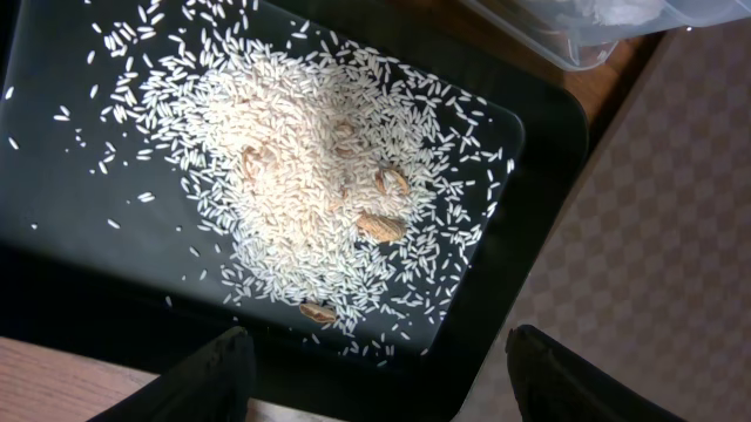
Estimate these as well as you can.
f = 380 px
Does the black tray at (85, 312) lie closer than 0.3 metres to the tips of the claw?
Yes.
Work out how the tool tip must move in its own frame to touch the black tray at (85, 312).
0.142 metres to the left, 0.053 metres down, 0.072 metres forward.
